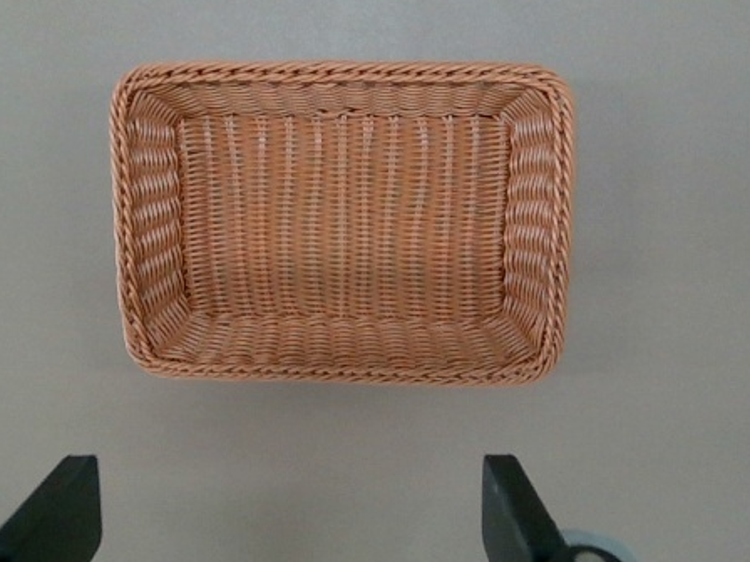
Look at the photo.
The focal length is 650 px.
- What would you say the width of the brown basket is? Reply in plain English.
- roughly 344 millimeters
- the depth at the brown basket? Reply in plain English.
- Maybe 549 millimeters.
